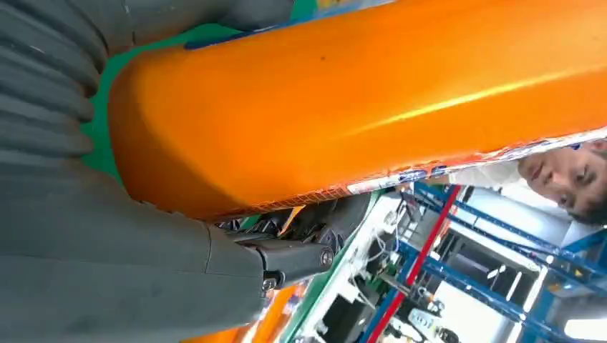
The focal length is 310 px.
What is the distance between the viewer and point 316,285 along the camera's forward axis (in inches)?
30.28

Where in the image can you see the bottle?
[373, 93]
